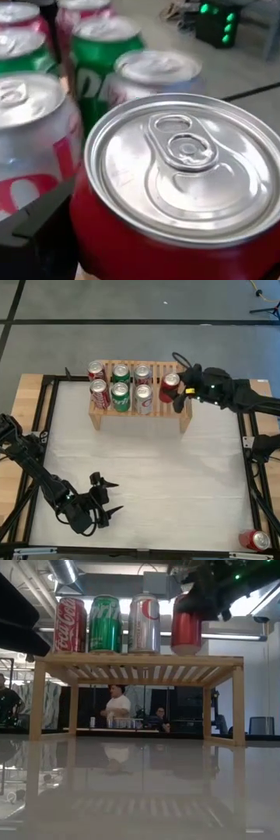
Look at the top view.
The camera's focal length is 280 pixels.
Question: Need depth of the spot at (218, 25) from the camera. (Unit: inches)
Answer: Approximately 123.2 inches

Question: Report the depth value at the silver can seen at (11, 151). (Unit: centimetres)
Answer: Approximately 12.6 centimetres

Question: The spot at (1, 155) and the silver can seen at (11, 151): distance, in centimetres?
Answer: Approximately 0.5 centimetres

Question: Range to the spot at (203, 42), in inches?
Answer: Approximately 130.5 inches

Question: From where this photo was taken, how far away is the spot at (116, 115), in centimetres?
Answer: Approximately 8.6 centimetres

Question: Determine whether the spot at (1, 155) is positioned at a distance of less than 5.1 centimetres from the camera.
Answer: No

